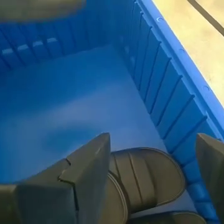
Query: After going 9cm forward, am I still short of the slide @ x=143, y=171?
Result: Yes.
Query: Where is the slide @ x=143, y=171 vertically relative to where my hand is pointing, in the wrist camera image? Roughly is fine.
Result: Down: 15cm.
